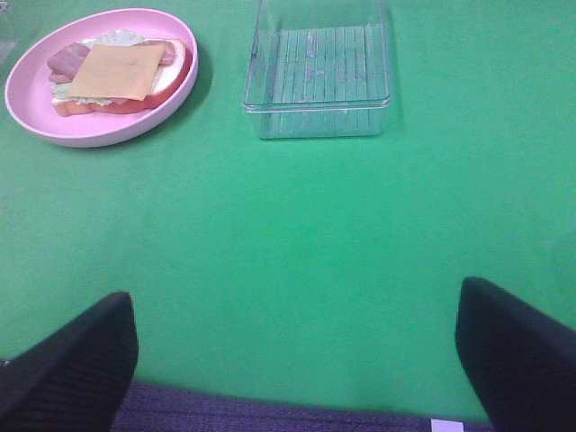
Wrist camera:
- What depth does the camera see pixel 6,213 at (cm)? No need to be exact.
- 42 centimeters
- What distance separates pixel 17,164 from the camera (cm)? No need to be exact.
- 46 centimeters
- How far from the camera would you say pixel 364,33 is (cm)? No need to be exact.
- 51 centimeters
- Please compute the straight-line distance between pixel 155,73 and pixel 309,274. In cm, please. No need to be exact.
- 27 centimeters
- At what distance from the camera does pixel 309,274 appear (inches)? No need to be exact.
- 14 inches
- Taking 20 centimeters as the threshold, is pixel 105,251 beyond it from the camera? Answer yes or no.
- Yes
